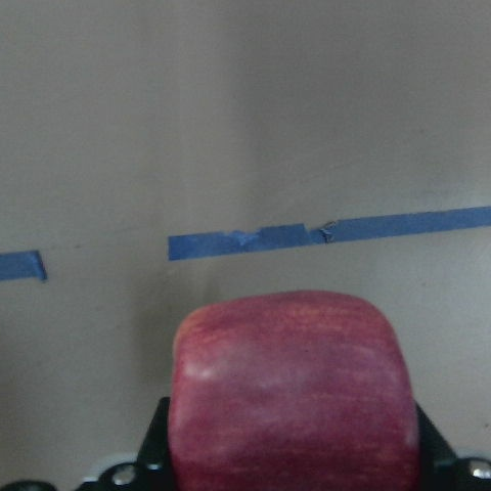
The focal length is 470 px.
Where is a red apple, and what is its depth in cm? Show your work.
Location: (292, 399)
Edge pixels: (172, 390), (410, 390)
Span in pixels = 410 − 172 = 238 px
Physical span ≈ 7.0 cm
Distance = focal length × physical span ÷ span in pixels = 470 × 7.0 ÷ 238 = 13.8 cm
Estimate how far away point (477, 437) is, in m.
0.249
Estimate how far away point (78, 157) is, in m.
0.181
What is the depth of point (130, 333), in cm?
19.3
